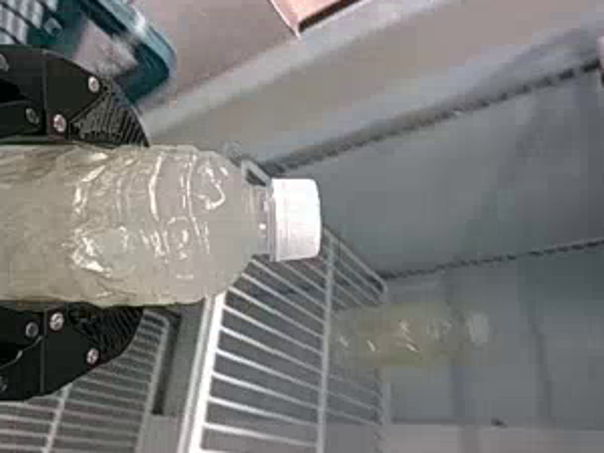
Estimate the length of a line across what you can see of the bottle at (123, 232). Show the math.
Physical span ≈ 5.2 cm
Edges: (123, 147), (123, 303)
Span in pixels = 303 − 147 = 156 px
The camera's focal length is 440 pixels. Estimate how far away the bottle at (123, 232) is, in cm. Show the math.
Depth = focal length × physical span / span in pixels = 440 × 5.2 / 156 = 14.7 cm
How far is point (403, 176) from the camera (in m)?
0.421
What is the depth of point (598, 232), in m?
0.469
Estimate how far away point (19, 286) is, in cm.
13.9
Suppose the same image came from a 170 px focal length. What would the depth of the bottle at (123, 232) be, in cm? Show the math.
Depth = focal length × physical span / span in pixels = 170 × 5.2 / 156 = 5.7 cm
